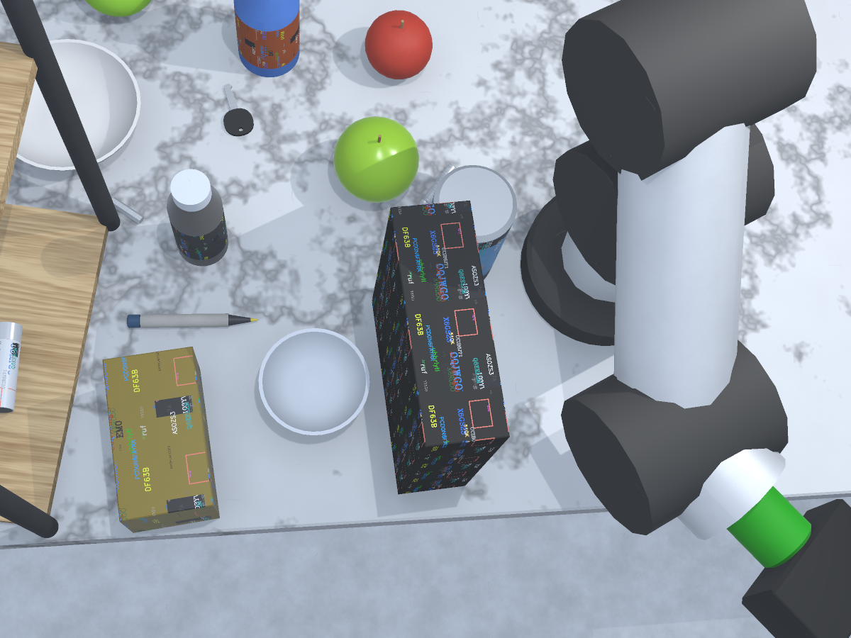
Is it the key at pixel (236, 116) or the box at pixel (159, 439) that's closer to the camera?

the box

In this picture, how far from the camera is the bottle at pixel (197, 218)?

around 845 millimeters

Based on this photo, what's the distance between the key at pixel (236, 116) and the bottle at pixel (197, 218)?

around 165 millimeters

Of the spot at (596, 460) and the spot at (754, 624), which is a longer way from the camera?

the spot at (754, 624)

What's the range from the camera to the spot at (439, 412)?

around 705 millimeters

